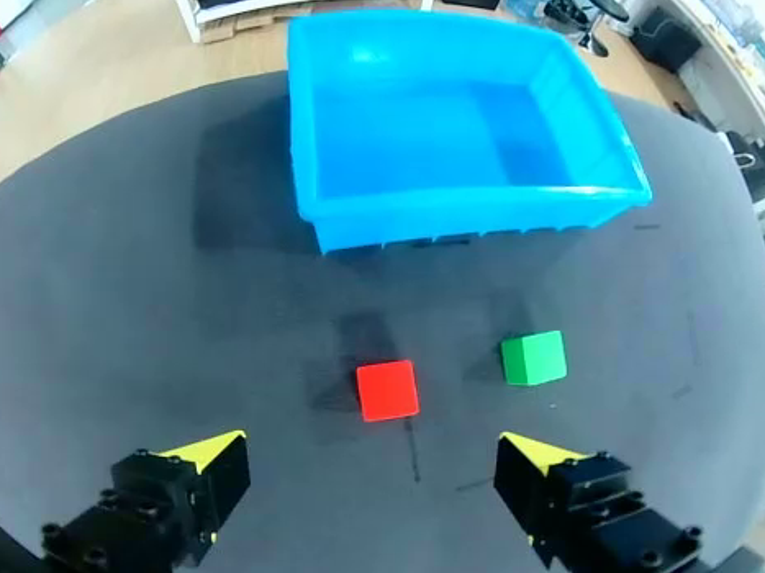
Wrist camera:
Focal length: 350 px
how wide the red cube at (389, 392) is?
Answer: 0.031 m.
Please report the distance between the lens and the red cube at (389, 392).
Answer: 0.177 m.
